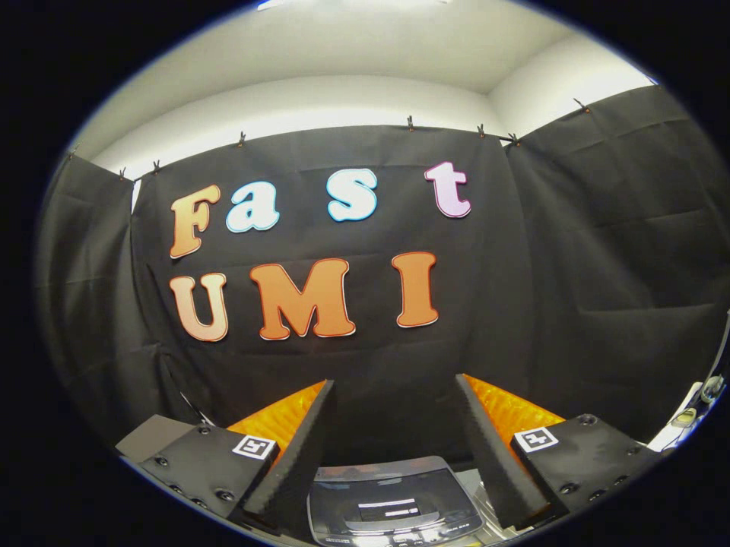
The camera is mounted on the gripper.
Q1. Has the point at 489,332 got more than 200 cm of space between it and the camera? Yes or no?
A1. no

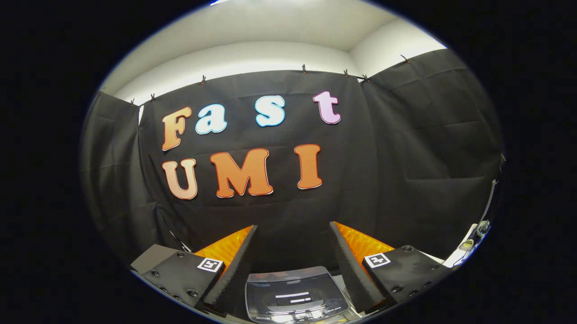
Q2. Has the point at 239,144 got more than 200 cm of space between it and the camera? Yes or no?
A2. no

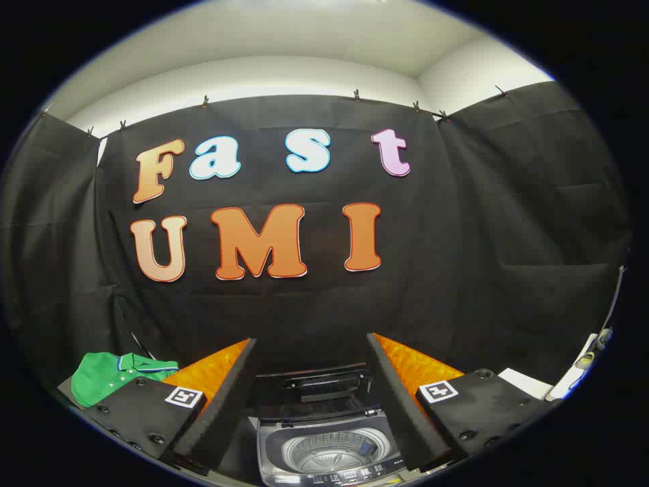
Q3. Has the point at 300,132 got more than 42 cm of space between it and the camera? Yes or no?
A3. yes

